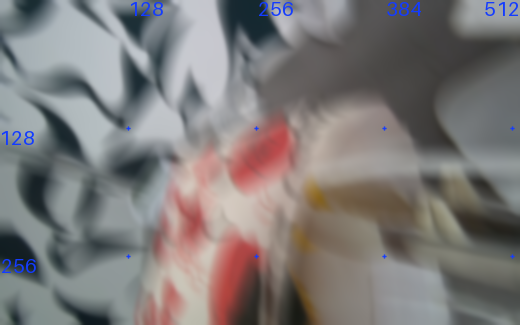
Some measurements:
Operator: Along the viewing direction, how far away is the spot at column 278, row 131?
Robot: 135 mm
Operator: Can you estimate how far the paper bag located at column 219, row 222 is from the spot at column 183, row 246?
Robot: 65 mm
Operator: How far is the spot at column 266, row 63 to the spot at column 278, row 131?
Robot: 384 mm
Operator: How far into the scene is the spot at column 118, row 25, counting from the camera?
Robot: 360 mm
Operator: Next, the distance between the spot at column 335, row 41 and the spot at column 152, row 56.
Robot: 337 mm
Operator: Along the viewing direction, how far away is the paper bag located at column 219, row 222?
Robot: 156 mm
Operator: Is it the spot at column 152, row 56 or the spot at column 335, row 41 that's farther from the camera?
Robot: the spot at column 152, row 56
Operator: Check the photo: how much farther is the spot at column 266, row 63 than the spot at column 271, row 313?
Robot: 391 mm
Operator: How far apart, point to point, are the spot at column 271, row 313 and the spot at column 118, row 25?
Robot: 459 mm
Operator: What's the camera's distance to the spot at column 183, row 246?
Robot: 196 mm
